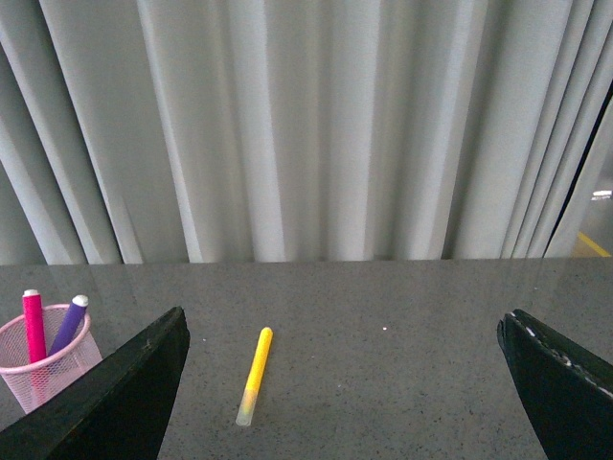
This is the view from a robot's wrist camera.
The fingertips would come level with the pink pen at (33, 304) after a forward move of 217 millimetres.
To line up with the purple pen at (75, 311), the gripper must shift left.
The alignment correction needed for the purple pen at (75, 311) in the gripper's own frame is 242 millimetres left and 189 millimetres down.
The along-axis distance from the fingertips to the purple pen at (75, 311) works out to 214 millimetres.
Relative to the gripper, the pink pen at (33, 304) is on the left.
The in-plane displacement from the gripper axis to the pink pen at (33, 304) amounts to 284 millimetres left and 181 millimetres down.
